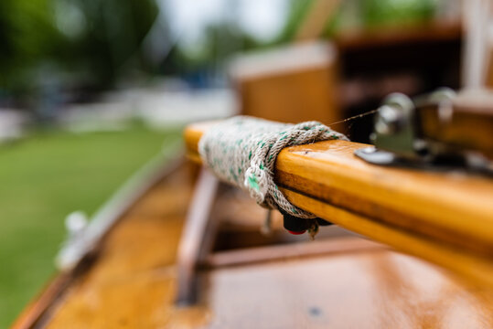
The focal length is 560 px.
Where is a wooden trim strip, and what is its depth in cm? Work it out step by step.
Location: (288, 251)
Endpoints: (200, 264), (385, 246)
Apparent size = sqrt((385 - 200)**2 + (264 - 246)**2) = 186 px
Actual size ~ 20.0 cm
Depth = focal length * actual size / apparent size = 560 * 20.0 / 186 = 60.2 cm
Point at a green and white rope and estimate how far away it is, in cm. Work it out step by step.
Location: (257, 154)
Endpoints: (200, 154), (347, 138)
Apparent size = sqrt((347 - 200)**2 + (154 - 138)**2) = 148 px
Actual size ~ 9.0 cm
Depth = focal length * actual size / apparent size = 560 * 9.0 / 148 = 34.1 cm
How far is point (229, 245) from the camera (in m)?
0.820
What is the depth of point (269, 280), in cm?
55.3
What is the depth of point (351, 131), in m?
0.327
